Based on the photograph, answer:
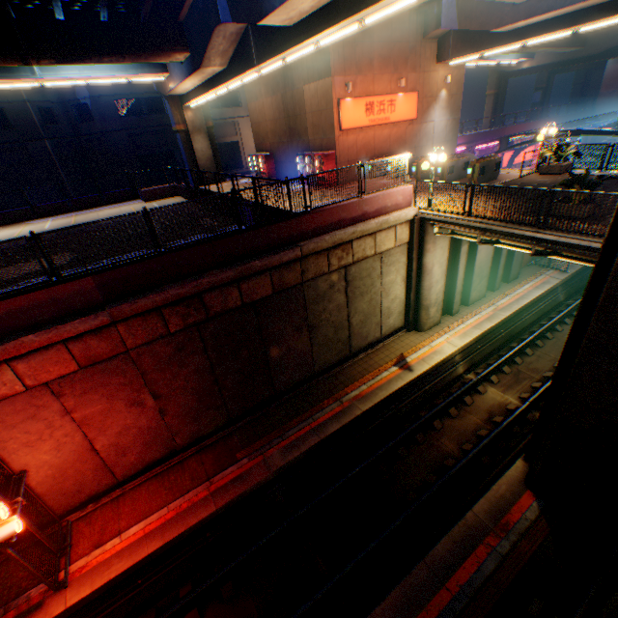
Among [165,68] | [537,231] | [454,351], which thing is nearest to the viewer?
[537,231]

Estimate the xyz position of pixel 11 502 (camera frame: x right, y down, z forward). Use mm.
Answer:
(-7618, 4951, 7902)

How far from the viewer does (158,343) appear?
9.40 metres

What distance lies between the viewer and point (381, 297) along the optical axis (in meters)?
14.4

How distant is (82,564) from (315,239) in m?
11.9

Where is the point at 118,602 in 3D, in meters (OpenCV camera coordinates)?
(-5.26, 8.08, 8.52)

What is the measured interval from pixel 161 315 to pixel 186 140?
23.6 meters

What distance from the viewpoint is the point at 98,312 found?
8.06 meters

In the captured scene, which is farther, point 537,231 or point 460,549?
point 537,231

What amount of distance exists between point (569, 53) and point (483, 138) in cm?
1794

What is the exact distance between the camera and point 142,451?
10.5m

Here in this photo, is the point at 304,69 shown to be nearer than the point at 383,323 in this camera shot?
No

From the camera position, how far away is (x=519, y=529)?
26.9 ft

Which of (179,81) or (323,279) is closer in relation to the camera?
(323,279)

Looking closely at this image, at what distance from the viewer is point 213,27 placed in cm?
1340

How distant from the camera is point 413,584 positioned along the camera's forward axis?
7.50 metres

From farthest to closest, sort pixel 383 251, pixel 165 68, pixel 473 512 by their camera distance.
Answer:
pixel 165 68
pixel 383 251
pixel 473 512

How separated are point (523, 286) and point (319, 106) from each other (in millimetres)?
16717

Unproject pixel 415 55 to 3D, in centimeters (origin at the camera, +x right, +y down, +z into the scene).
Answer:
(690, -1639, 1998)

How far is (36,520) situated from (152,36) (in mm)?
20629

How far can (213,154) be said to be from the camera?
28078 millimetres

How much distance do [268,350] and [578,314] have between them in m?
9.22

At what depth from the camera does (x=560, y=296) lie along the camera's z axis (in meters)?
19.2
